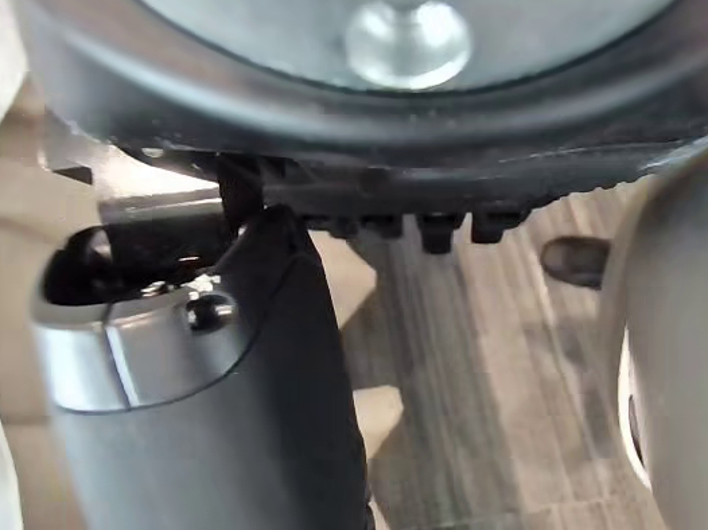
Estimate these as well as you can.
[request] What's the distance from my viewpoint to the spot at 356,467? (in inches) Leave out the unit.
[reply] 3.2
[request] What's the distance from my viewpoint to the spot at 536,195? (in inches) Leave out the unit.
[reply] 2.8
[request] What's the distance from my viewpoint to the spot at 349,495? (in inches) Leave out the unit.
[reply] 3.0
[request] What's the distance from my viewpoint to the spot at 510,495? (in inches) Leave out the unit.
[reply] 21.2
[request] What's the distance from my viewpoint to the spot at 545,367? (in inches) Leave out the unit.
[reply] 22.2
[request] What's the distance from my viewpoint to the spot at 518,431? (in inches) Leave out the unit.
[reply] 21.8
